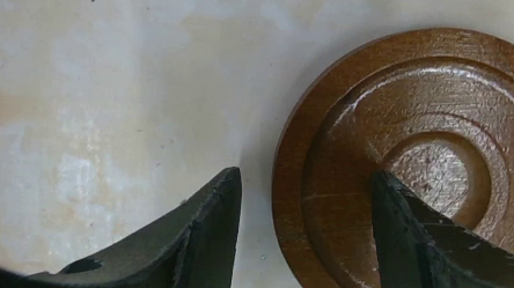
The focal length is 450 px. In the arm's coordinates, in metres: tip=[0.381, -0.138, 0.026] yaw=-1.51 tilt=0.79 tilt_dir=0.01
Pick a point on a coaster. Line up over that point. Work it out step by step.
Coaster: pixel (471, 123)
Spot straight below the gripper: (306, 181)
Offset right in the image ≈ 0.055 m
Offset up in the image ≈ 0.019 m
Image right, in the arm's axes = (cos(yaw), sin(yaw)) = (cos(-1.51), sin(-1.51)) = (0.061, -0.998)
Image up, in the arm's axes = (-sin(yaw), cos(yaw)) = (0.998, 0.061)
Move = offset right × image right + offset up × image up = 0.055 × (0.061, -0.998) + 0.019 × (0.998, 0.061) = (0.022, -0.054) m
New position = tip + move = (0.381, -0.138) + (0.022, -0.054) = (0.403, -0.192) m
Length of the move = √(0.022² + (-0.054)²) = 0.058 m
Lined up before moving (within 0.02 m)? 0.058 ≥ 0.02, so no
